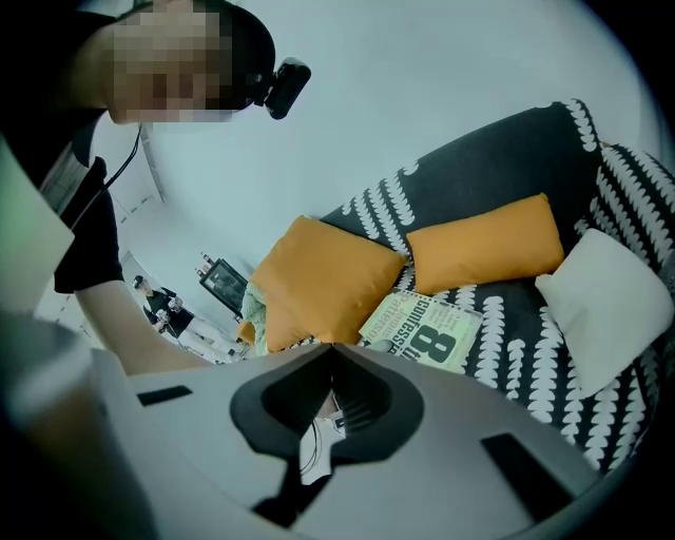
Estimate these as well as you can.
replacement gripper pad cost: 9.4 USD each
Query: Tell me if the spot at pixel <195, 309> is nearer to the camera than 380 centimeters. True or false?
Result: true
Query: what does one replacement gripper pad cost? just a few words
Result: 9.4 USD
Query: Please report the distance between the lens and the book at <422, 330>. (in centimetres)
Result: 30.4 centimeters
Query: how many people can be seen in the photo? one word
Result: Two
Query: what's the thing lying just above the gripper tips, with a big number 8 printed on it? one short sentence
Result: It's a book or magazine with a pale green cover.
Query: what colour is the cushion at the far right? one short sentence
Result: The cushion at the far right is white.
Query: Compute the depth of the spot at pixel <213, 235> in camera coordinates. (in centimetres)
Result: 182.1 centimeters
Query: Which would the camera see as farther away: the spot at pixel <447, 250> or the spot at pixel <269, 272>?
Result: the spot at pixel <269, 272>
